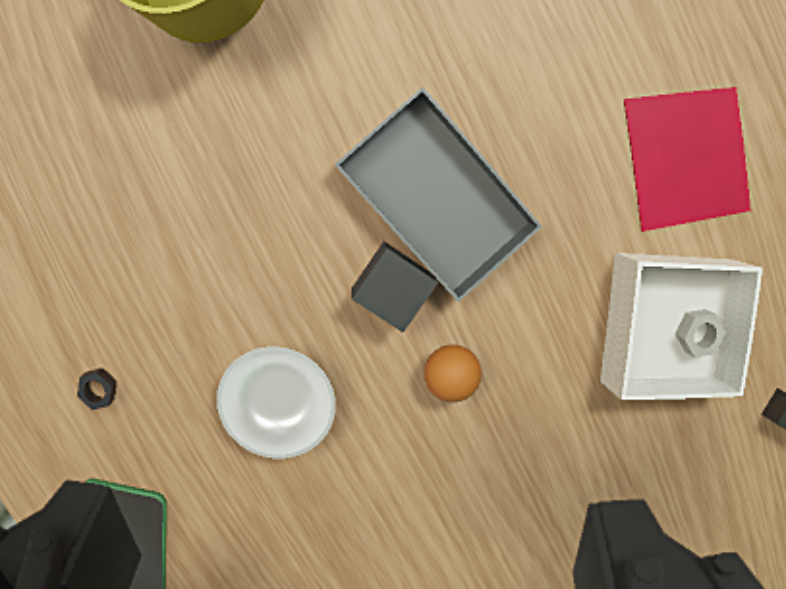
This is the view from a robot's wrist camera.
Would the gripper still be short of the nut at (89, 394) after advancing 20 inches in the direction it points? no
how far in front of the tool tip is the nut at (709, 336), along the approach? roughly 12.6 inches
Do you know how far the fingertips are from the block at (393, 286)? roughly 11.8 inches
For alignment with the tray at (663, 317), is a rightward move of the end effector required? yes
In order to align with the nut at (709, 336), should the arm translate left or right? right
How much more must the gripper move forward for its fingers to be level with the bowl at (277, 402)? roughly 10.7 inches
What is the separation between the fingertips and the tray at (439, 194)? roughly 13.6 inches
